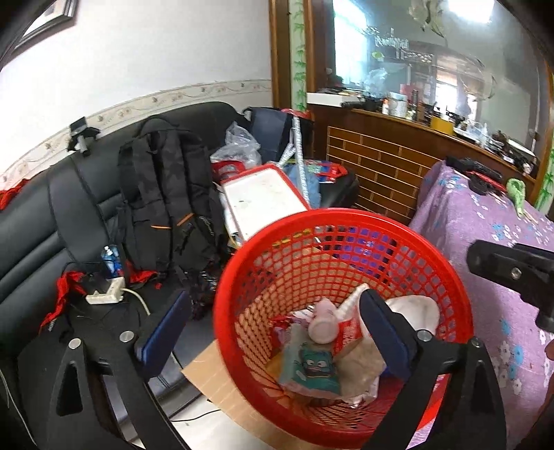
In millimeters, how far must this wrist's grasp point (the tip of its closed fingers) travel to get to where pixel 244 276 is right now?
42

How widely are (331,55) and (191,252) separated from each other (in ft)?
4.004

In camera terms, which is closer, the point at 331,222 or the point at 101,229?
the point at 331,222

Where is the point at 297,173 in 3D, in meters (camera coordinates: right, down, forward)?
(0.083, -0.219, 0.803)

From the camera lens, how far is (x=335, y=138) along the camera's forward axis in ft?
3.223

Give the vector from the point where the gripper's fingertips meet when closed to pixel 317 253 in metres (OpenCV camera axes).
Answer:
(0.045, -0.010, 0.094)

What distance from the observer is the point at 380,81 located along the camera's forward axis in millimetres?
791

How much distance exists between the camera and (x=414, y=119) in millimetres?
719

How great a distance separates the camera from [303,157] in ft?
3.450

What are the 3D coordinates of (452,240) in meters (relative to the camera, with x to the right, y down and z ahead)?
(0.257, 0.014, 0.231)

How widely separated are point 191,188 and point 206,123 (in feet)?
1.579

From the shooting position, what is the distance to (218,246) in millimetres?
639

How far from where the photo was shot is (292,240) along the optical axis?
0.208m

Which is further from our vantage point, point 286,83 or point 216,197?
point 286,83

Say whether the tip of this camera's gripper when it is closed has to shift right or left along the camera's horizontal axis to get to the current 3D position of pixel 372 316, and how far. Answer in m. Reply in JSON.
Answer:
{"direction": "right", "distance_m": 0.048}

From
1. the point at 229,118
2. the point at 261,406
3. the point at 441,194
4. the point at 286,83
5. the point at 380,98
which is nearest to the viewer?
the point at 261,406

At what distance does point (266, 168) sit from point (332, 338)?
68.2 centimetres

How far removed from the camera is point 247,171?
0.758 m

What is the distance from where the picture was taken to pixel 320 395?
0.452ft

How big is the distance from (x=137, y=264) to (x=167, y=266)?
0.359ft

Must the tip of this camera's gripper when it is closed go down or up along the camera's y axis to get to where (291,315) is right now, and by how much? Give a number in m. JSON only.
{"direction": "down", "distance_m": 0.065}

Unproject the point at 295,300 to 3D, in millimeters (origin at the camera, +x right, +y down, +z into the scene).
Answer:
(24, 85, 247)

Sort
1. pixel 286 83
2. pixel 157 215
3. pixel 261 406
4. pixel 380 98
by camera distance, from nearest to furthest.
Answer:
pixel 261 406 < pixel 157 215 < pixel 380 98 < pixel 286 83

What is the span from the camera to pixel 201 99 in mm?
998

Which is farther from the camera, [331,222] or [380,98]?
[380,98]

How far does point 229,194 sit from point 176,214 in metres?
0.213

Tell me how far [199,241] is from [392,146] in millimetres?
846
